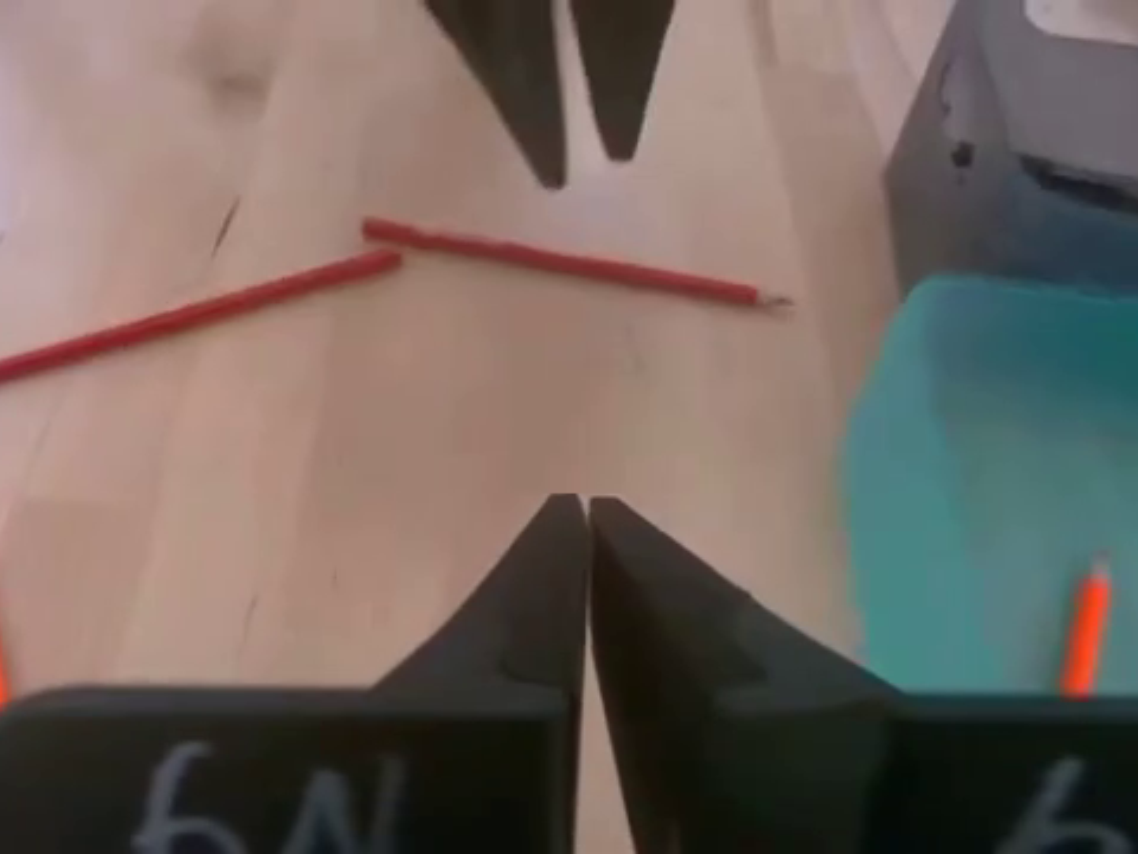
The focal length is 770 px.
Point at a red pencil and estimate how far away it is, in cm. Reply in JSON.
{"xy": [375, 262], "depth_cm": 30.5}
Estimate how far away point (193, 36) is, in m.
0.382
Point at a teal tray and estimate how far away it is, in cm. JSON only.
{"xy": [1060, 428], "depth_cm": 27.9}
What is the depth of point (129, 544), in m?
0.244
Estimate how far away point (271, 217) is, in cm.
32.1
